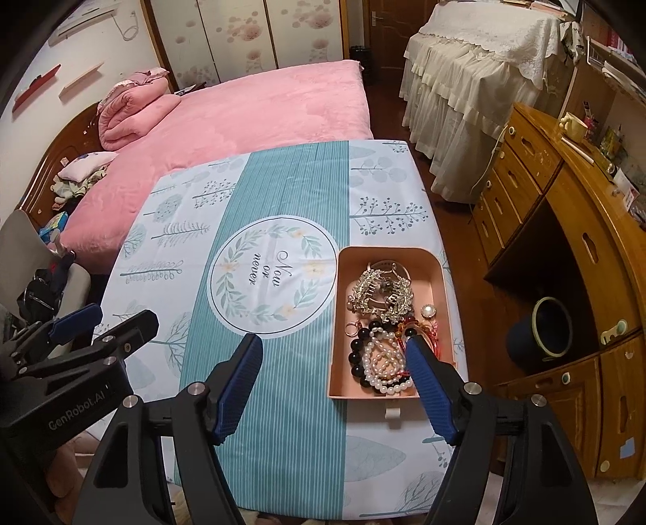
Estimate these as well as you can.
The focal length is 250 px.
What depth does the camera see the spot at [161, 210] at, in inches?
Depth: 18 in.
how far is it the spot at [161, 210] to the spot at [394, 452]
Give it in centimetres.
It's about 63 cm.
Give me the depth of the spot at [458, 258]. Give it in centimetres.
I'd estimate 108 cm.
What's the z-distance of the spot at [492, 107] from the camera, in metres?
It's roughly 0.68 m from the lens.
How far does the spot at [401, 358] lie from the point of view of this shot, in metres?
Around 0.27 m.
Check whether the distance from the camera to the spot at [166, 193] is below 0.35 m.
No.
